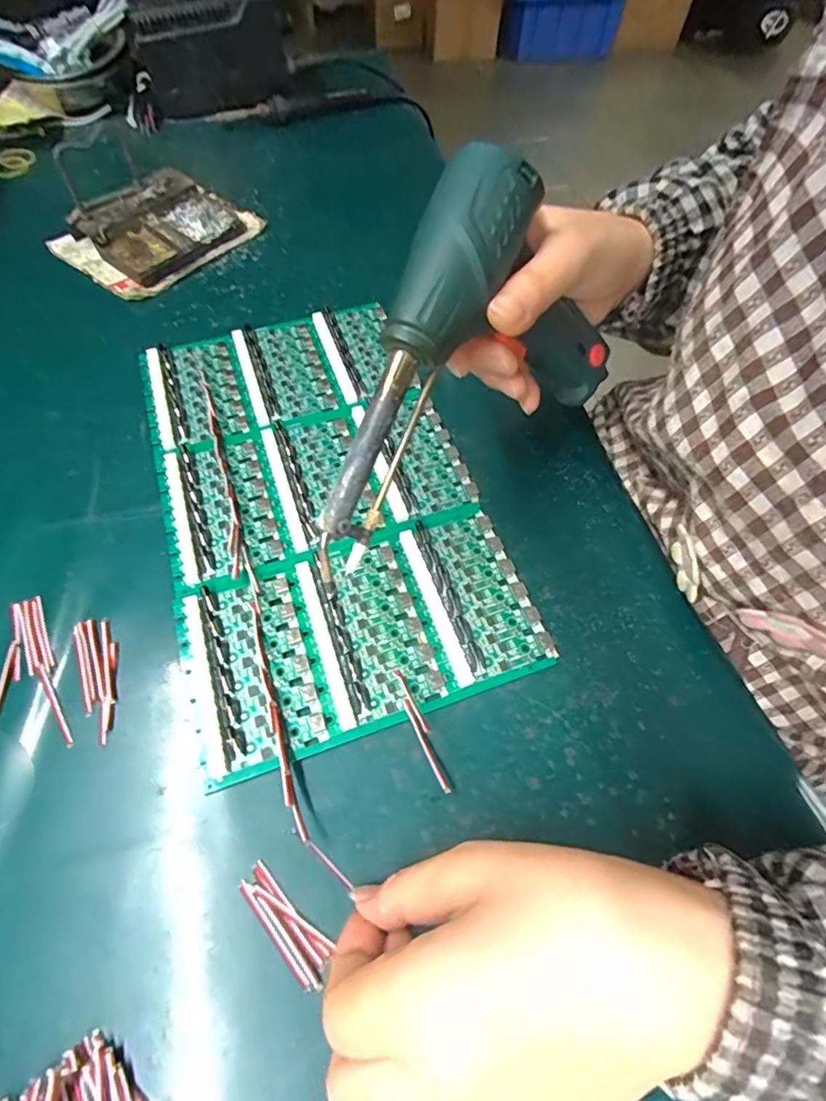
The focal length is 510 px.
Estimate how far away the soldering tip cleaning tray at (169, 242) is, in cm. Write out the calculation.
Edges: (46, 243), (265, 222)
Physical size ≈ 19.6 cm
Size in the image = sqrt((265 - 46)^2 + (243 - 222)^2) = 220 px
Distance = focal length * physical size / size in the image = 510 * 19.6 / 220 = 45.4 cm
